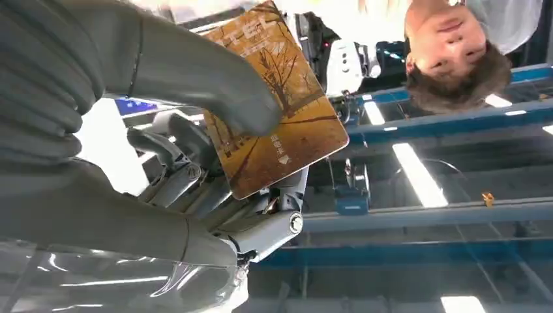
How much more distant from the viewpoint is the point at x=342, y=209 than the point at x=327, y=62? Use a full sentence. -> How much farther the point at x=342, y=209 is than the point at x=327, y=62 from the camera: 1.3 feet.
Need depth of the point at x=333, y=75 from the camera. Use a full sentence. -> The point at x=333, y=75 has a depth from the camera of 6.3 feet.
What is the direct line distance between the point at x=333, y=75 and the point at x=358, y=205? Use a full sentence. -> The distance of the point at x=333, y=75 from the point at x=358, y=205 is about 3.3 feet.
Between the point at x=342, y=209 and the point at x=358, y=219, how far is it? Use a full sentence. -> The Euclidean distance from the point at x=358, y=219 to the point at x=342, y=209 measures 0.5 feet.
What depth does the camera see the point at x=358, y=219 at? Use a full sentence. -> The z-distance from the camera to the point at x=358, y=219 is 7.4 feet.
